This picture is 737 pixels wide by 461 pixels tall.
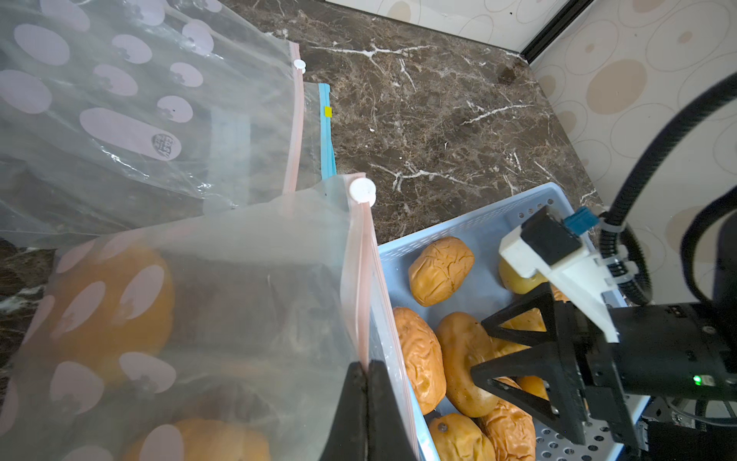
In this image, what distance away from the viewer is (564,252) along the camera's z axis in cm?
18.6

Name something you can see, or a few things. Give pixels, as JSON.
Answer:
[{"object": "white slider", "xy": [361, 191]}, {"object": "zipper bag", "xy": [240, 279]}]

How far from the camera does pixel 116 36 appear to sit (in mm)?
210

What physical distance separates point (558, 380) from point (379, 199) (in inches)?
9.52

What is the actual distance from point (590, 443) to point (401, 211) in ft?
0.98

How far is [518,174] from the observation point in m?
0.48

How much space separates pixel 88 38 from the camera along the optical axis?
0.20 metres

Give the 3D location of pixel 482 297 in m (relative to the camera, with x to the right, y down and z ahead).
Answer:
(0.159, 0.087, 0.350)

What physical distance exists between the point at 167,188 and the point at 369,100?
0.964 ft

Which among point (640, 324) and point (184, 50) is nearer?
point (640, 324)

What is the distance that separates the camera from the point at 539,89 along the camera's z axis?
0.65 metres

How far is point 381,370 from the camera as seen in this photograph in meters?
0.09

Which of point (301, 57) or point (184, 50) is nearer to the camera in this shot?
point (184, 50)

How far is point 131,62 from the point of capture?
0.695 feet

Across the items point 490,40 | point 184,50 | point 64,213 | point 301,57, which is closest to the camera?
point 64,213

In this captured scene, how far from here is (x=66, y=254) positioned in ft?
0.57

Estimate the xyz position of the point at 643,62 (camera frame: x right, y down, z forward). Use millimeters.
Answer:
(591, -332, 548)

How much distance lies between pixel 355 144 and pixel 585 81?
665mm
